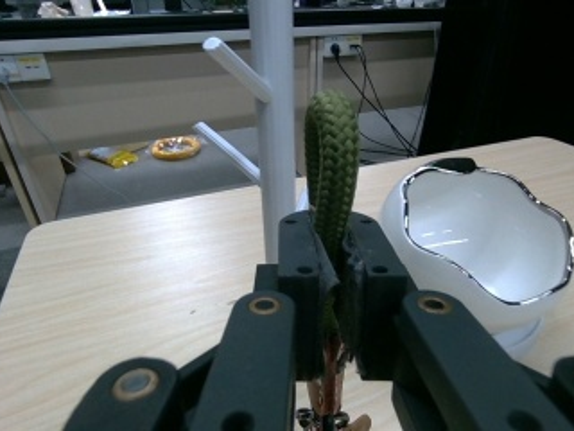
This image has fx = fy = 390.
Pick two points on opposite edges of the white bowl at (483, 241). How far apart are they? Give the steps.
Real span ~ 12.2 cm
Opposite edges: (397, 186), (559, 295)
Span in pixels = sqrt((559 - 397)**2 + (295 - 186)**2) = 195 px
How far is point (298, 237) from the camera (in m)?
0.093
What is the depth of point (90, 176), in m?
1.995
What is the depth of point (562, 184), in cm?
52.5
